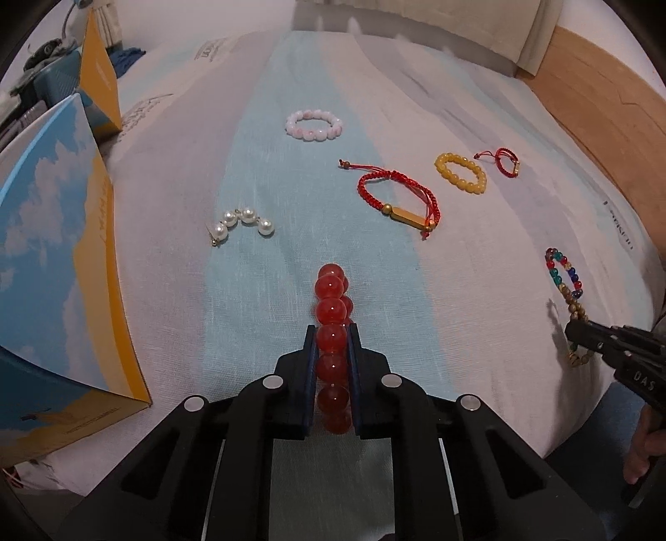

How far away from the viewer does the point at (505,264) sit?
18.5 cm
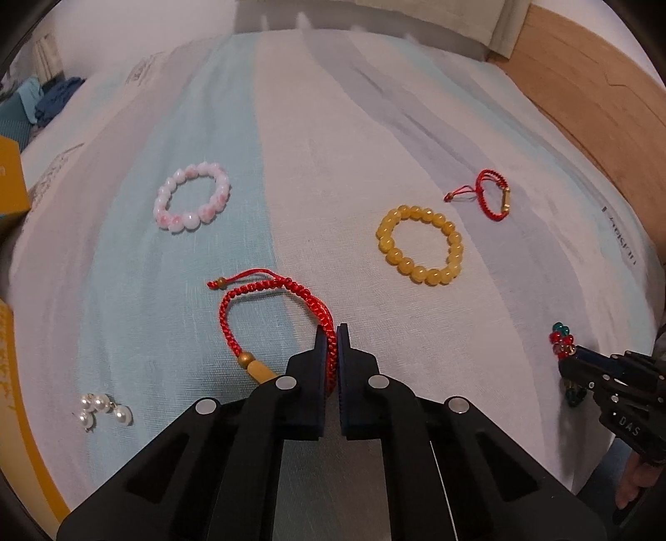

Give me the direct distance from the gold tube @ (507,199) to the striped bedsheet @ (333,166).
18.3 cm
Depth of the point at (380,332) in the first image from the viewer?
14.6 cm
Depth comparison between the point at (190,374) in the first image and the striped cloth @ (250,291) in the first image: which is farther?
the striped cloth @ (250,291) in the first image
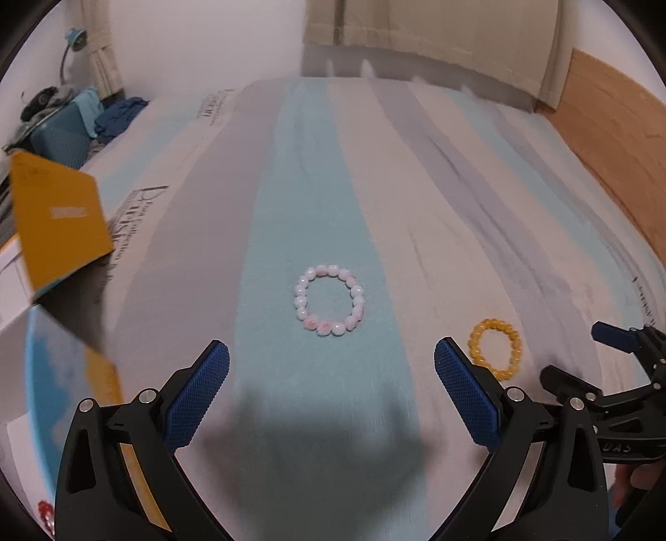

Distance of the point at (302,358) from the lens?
20.3 cm
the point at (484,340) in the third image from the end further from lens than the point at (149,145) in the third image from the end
no
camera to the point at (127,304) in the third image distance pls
22.0 cm
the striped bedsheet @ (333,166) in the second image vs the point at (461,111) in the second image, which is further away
the point at (461,111) in the second image
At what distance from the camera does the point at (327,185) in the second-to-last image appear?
19.2 cm
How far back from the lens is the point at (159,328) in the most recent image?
20.8 cm
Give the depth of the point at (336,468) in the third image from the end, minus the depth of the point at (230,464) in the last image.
-3.9 cm
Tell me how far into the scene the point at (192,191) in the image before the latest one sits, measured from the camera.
17.4 cm
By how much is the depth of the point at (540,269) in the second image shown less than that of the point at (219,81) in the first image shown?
18.9 cm
